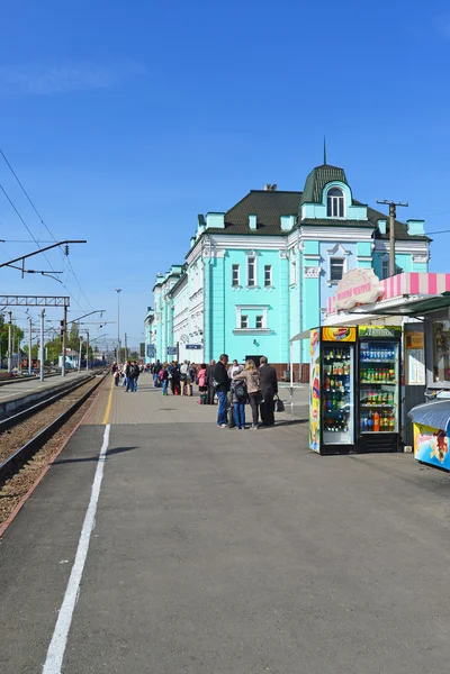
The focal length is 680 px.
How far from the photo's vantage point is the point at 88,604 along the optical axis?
4629 millimetres

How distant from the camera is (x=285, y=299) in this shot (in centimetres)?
4766

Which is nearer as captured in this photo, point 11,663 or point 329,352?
point 11,663

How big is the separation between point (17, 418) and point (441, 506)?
17.1m

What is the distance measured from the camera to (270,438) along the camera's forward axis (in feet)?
46.6

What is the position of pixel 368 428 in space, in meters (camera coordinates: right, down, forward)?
(2.58, 1.65, 12.17)

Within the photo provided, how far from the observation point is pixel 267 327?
47500 millimetres

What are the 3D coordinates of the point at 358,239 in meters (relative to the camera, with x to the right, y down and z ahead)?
(8.94, -6.53, 45.44)

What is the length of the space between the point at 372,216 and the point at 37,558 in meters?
48.4

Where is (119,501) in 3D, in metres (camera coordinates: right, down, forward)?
(-1.25, 1.95, 8.03)

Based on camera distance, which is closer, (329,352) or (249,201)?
(329,352)

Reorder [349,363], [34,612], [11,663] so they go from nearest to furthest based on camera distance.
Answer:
[11,663] < [34,612] < [349,363]

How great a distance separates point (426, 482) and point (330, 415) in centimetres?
314

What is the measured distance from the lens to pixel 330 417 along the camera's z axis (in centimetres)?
1212

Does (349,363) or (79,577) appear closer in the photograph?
(79,577)

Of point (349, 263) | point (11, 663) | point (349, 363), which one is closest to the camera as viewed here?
point (11, 663)

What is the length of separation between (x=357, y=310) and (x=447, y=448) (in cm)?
391

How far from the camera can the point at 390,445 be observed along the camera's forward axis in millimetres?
12117

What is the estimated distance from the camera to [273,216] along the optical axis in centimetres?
4950

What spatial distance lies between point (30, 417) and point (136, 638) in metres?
20.8

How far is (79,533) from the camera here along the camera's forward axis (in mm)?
6602

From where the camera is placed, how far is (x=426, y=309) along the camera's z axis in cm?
1162

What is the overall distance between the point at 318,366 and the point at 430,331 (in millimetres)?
2089
